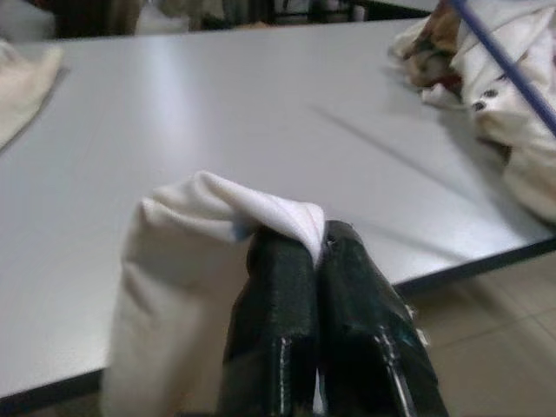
Is pixel x=80, y=346 farther from the camera than pixel x=15, y=137, or is it the other way around? Of pixel x=80, y=346 and pixel x=15, y=137, the camera is farther from pixel x=15, y=137.
I'd like the distance from the camera to pixel x=429, y=175. From where the picture was taken, pixel x=429, y=175 is about 275 mm away.
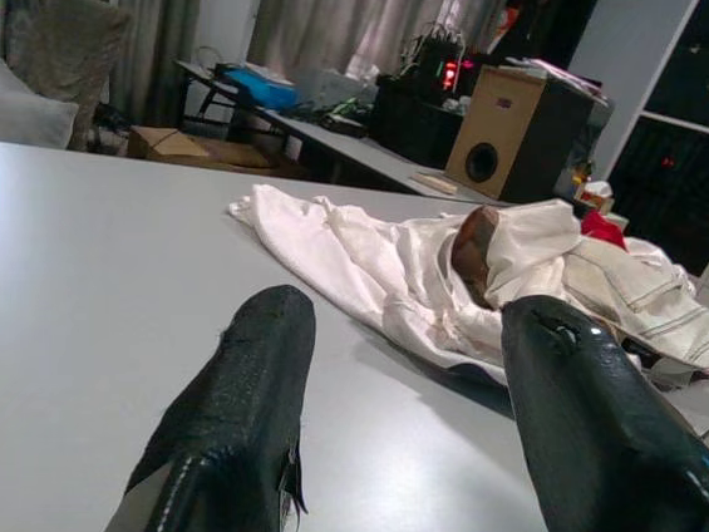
Is pixel x=443, y=316 farther from the camera than pixel x=515, y=368, or is it the other way around? Of pixel x=443, y=316 and pixel x=515, y=368, the camera is farther from pixel x=443, y=316.
I'd like the distance from the camera to pixel x=87, y=67. From where the picture was taken, pixel x=87, y=67 is about 1259 mm away.
